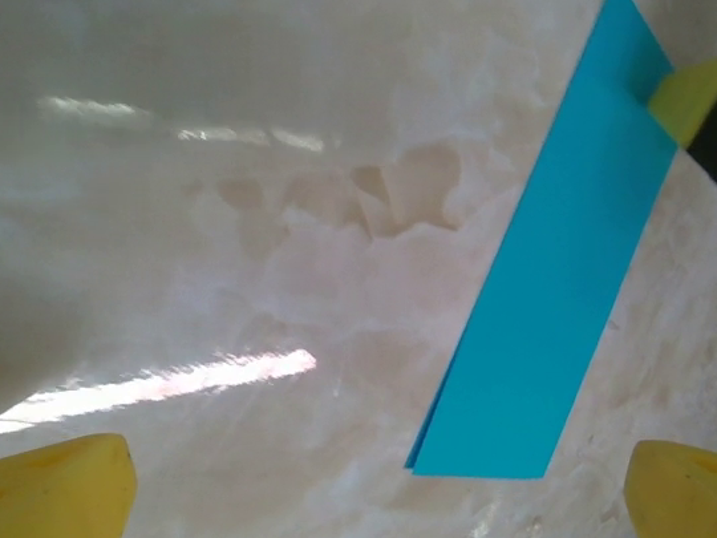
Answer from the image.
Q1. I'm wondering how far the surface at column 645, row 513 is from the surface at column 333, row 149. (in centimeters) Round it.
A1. Roughly 10 centimeters.

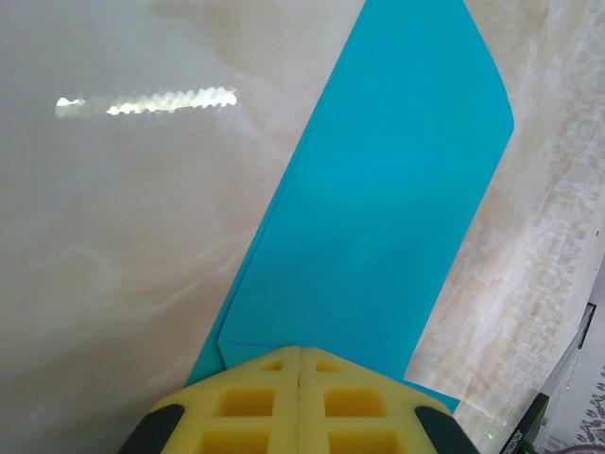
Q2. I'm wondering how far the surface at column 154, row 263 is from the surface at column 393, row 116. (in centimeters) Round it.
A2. Roughly 7 centimeters.

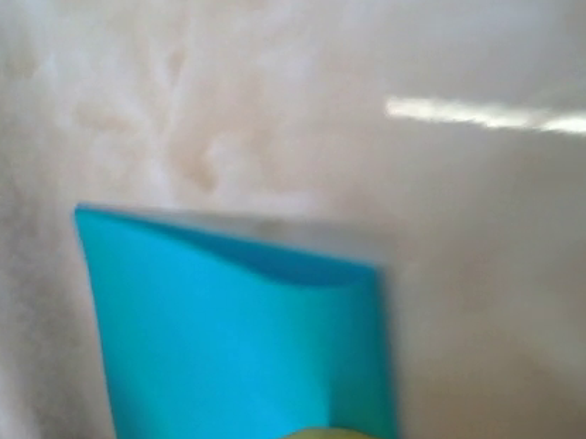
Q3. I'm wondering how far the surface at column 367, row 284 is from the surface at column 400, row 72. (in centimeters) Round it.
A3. Roughly 3 centimeters.

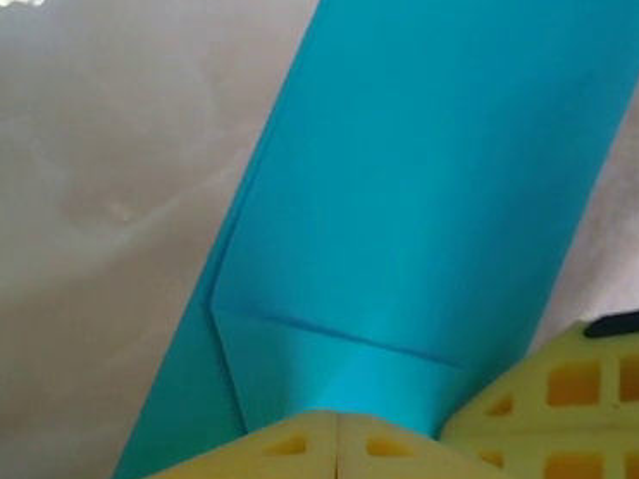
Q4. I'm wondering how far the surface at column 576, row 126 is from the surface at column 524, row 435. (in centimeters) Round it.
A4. Roughly 6 centimeters.

